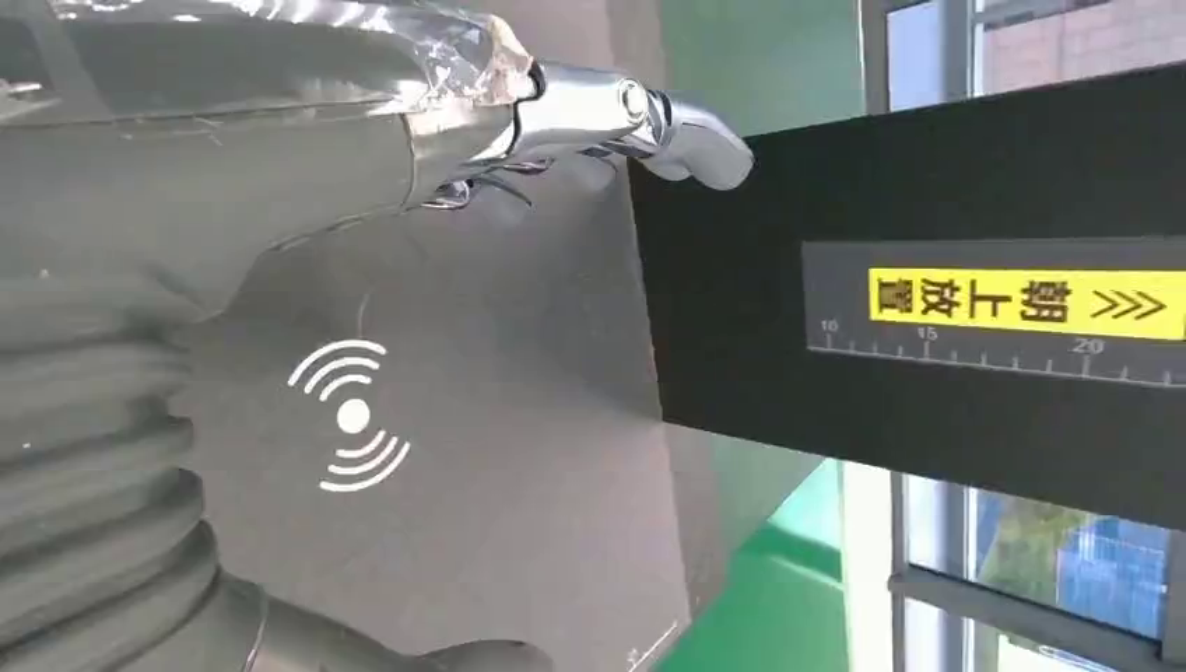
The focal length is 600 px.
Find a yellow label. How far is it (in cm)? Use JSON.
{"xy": [1056, 301], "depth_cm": 18.2}
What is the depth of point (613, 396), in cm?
29.3
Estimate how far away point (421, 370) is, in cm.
21.5
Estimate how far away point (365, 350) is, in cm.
19.9
